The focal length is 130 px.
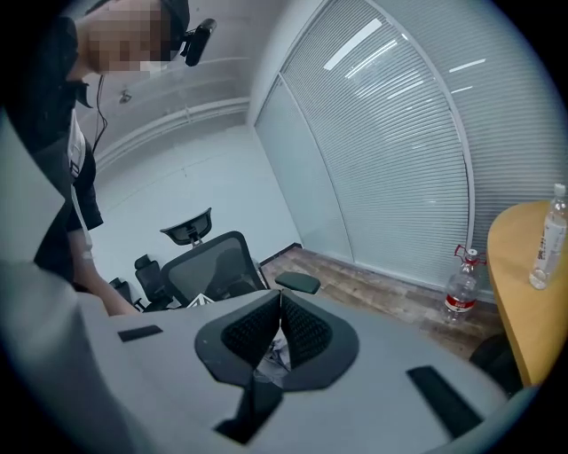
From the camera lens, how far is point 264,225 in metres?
2.361

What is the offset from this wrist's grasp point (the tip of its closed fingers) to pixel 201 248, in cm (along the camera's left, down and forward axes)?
(46.3, 7.3, 59.3)

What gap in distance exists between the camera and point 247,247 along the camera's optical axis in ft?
2.673

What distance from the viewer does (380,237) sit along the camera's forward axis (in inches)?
41.53

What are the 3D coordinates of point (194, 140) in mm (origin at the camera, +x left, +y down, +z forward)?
(1533, -1512, 1855)

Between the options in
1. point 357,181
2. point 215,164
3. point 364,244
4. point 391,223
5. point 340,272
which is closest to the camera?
point 391,223

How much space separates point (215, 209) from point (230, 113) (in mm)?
1880

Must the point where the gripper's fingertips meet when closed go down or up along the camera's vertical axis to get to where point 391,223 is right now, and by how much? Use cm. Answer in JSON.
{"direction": "up", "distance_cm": 7.8}

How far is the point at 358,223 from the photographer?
1207 mm

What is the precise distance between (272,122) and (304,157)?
31.05 inches

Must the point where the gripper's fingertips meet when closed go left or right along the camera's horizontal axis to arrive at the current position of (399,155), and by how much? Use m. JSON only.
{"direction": "right", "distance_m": 0.778}

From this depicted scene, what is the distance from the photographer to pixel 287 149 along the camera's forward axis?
64.11 inches

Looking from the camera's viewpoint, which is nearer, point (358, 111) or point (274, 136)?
point (358, 111)

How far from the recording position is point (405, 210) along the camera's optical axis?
2.544 ft

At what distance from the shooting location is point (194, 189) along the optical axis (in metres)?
1.936

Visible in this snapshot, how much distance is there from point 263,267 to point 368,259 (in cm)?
174.9

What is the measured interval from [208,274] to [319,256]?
1664 mm

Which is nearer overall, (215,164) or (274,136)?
(274,136)

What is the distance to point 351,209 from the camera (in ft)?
3.995

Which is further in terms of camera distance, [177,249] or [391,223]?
[177,249]

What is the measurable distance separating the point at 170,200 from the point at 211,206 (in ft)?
2.336

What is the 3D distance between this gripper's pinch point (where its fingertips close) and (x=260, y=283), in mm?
737

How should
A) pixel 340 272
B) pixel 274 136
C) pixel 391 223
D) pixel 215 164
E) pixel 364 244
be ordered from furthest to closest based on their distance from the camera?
pixel 215 164 → pixel 274 136 → pixel 340 272 → pixel 364 244 → pixel 391 223

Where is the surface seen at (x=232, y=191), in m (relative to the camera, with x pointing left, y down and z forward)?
(0.838, -0.606, 2.148)

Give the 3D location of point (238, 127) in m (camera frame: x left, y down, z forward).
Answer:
(0.824, -1.860, 2.094)

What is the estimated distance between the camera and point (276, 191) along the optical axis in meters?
2.385

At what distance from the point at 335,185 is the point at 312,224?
76.2 centimetres
